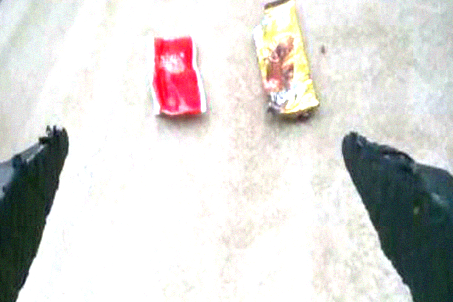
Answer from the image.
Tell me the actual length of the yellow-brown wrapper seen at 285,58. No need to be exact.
20 centimetres.

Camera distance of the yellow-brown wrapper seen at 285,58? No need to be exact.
55 centimetres.

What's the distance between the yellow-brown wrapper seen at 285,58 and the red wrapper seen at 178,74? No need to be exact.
18 centimetres.

